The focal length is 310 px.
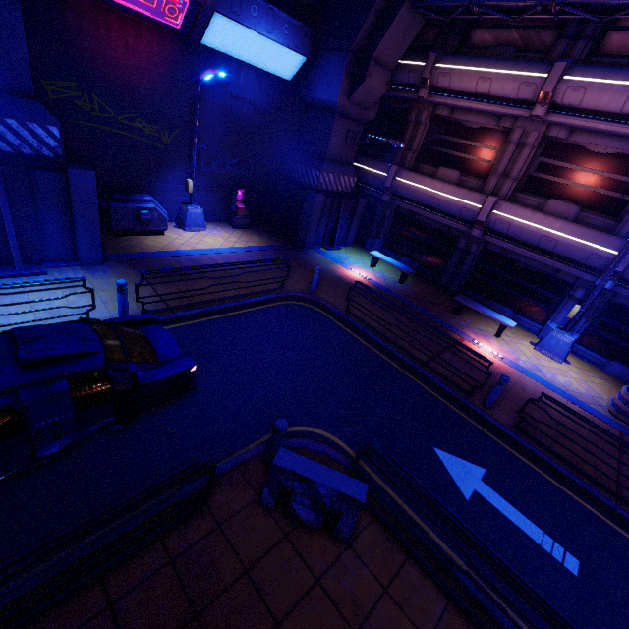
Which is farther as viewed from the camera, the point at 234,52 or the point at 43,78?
the point at 234,52

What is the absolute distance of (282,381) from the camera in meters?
7.78

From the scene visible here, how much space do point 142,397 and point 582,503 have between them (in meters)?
9.28

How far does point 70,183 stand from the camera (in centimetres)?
841

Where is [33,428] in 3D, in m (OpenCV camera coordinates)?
(-3.74, 1.53, 4.19)

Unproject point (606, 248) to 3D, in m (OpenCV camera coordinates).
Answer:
(10.30, -2.34, 11.08)

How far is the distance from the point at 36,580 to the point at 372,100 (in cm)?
1800

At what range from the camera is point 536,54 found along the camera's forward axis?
12.1 meters

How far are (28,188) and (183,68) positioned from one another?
7667 mm

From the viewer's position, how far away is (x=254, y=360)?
8.20 metres

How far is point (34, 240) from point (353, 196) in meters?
13.9

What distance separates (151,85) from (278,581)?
15149 millimetres

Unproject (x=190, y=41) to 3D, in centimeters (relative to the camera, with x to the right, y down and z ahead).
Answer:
(-460, -1009, 1163)

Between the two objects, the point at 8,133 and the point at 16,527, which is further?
the point at 8,133

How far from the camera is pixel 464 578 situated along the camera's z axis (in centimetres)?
483

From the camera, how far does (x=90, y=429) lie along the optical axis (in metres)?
4.90

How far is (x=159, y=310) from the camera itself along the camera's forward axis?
859 cm

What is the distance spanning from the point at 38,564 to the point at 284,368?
5.35 meters

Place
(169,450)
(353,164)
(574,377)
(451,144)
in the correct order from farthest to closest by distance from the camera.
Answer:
(353,164) > (451,144) > (574,377) > (169,450)

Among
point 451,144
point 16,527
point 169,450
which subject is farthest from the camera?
point 451,144

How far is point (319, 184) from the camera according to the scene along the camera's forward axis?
15.4 m

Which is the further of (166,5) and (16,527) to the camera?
(166,5)

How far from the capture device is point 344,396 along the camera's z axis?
7883 mm
